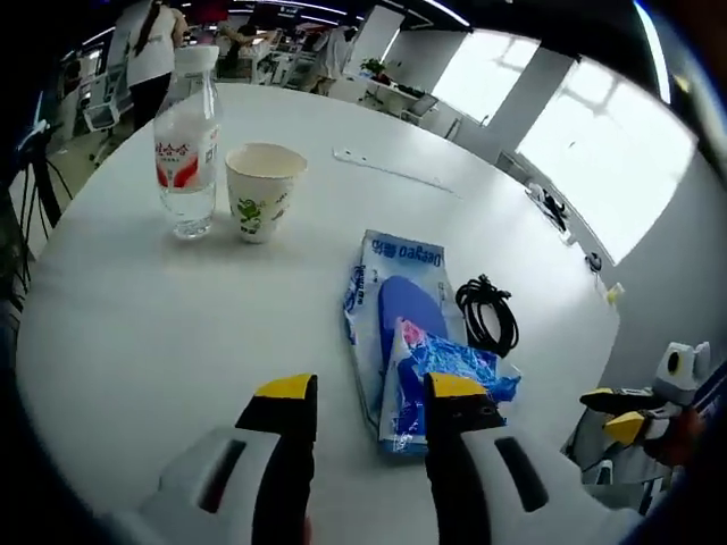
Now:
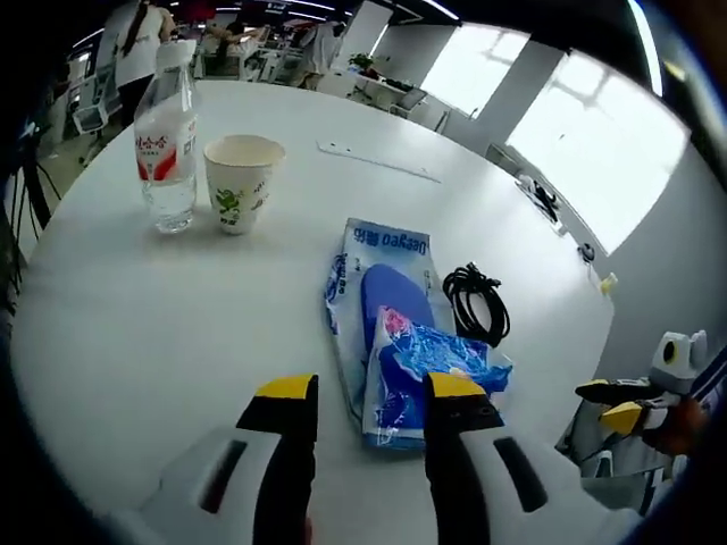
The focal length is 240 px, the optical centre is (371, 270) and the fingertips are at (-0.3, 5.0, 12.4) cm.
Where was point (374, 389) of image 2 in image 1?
[392, 398]
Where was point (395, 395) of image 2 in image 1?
[411, 404]
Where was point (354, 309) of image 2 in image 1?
[372, 320]
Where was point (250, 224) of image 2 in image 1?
[270, 233]
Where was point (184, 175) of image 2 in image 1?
[204, 183]
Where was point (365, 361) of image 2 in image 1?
[382, 372]
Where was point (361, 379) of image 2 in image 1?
[379, 389]
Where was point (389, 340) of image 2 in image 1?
[408, 352]
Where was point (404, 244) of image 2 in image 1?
[420, 256]
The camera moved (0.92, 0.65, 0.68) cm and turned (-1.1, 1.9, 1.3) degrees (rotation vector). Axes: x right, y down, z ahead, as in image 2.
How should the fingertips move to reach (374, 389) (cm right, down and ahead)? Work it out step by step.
Same point in image 1: (392, 398)
Lens distortion: too large to triangulate
Depth by eye ≈ 13.5 cm
Right of the camera ≈ 0.2 cm
Down from the camera ≈ 7.3 cm
From the fingertips = (right, down, depth) - fingertips = (0.2, 7.3, 13.5) - (-0.3, 5.0, 12.4) = (0.5, 2.3, 1.1) cm
Would closing now pinch that exact spot? no
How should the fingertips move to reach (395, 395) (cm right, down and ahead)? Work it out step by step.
Same point in image 1: (411, 404)
Lens distortion: too large to triangulate
Depth by eye ≈ 13.8 cm
Right of the camera ≈ 1.6 cm
Down from the camera ≈ 8.0 cm
From the fingertips = (right, down, depth) - fingertips = (1.6, 8.0, 13.8) - (-0.3, 5.0, 12.4) = (1.9, 3.0, 1.4) cm
Would closing now pinch that exact spot? no
